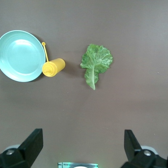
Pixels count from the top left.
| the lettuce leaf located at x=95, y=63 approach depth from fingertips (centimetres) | 38.8 |
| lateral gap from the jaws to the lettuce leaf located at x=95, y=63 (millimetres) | right by 21 |
